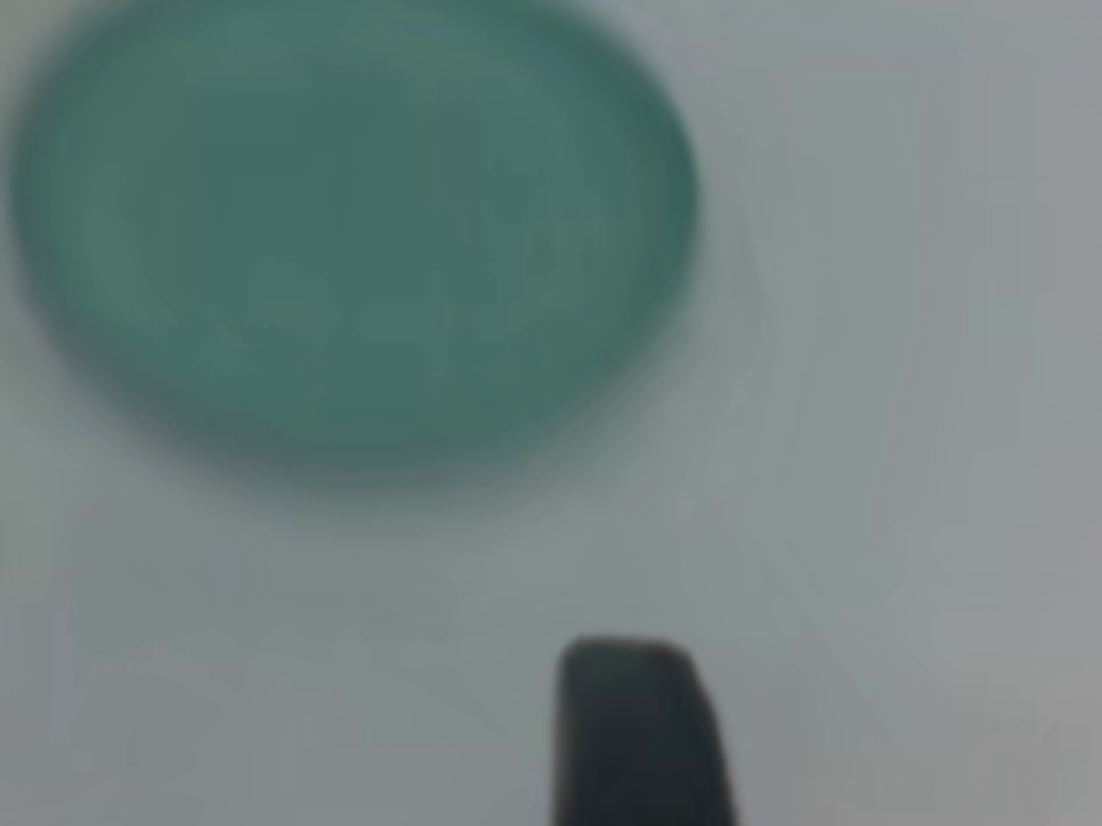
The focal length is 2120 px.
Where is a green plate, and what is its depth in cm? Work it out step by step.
Position in the image: (355, 201)
Edges: (12, 197), (697, 197)
Size in pixels = 697 - 12 = 685 px
True size: about 20.4 cm
Distance = focal length * true size / size in pixels = 2120 * 20.4 / 685 = 63.1 cm
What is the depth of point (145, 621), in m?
0.55
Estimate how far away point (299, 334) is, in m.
0.60
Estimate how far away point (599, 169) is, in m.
0.65
